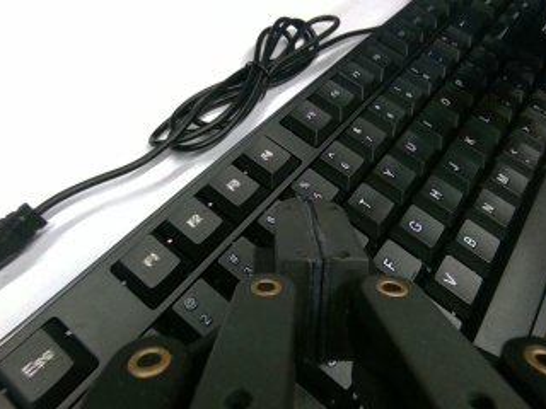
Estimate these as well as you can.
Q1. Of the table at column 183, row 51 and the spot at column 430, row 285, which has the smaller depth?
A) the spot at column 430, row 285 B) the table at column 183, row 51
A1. A

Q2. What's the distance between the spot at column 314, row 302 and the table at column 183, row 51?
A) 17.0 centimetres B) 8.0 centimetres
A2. A

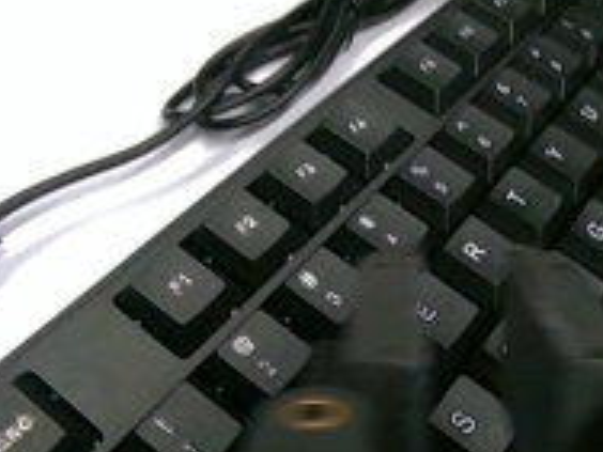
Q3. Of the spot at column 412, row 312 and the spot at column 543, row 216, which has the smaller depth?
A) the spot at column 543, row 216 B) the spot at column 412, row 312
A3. B

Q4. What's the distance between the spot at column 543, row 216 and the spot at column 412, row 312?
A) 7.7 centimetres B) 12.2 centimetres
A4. A

